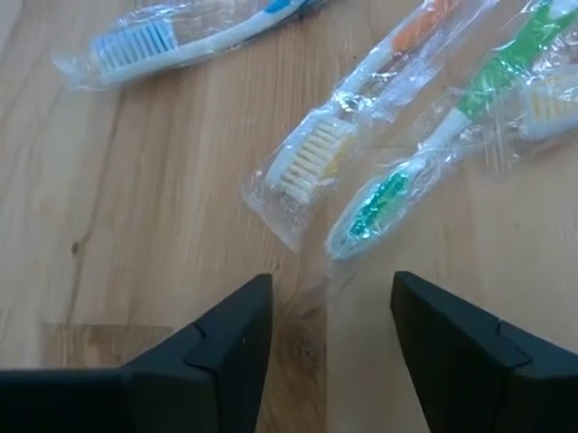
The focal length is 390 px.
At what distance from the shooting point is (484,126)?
128 millimetres

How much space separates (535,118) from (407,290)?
0.270 ft

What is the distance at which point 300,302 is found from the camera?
11.2 cm

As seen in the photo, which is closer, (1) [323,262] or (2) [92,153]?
(1) [323,262]

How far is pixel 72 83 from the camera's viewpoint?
0.151 metres

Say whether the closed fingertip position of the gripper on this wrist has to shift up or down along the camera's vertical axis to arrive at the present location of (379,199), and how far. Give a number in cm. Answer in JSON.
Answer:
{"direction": "up", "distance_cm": 2.5}

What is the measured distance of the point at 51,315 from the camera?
117 millimetres

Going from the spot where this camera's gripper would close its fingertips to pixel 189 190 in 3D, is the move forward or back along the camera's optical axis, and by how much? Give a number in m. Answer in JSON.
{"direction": "forward", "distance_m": 0.020}

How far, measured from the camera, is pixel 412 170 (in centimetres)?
12.2

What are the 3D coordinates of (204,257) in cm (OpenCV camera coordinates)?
(-2.6, 1.3, 12.0)

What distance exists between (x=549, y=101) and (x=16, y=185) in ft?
0.607

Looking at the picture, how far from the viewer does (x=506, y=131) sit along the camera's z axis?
0.417 feet

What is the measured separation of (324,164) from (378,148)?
0.064 feet

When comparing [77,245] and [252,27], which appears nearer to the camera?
[77,245]

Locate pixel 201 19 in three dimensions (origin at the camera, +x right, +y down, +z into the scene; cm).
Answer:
(-3.5, -7.9, 15.7)

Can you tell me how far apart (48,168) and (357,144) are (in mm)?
106

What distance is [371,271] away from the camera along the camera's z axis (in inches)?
4.48

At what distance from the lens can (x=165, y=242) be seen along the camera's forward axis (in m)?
0.123

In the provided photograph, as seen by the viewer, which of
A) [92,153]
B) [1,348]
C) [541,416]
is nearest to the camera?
[541,416]

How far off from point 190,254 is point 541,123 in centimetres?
12.2

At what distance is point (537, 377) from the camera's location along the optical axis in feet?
0.171

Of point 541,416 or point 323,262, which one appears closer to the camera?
point 541,416

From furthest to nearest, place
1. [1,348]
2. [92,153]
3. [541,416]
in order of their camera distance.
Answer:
[92,153] > [1,348] > [541,416]

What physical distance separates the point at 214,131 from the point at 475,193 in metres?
0.089

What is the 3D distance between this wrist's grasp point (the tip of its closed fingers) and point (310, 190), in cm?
3.2

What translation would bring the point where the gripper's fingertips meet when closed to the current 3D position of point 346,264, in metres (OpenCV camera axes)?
(0.003, -0.006, 0.006)

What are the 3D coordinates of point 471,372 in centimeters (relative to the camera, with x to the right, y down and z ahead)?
(3.2, 2.7, 6.6)
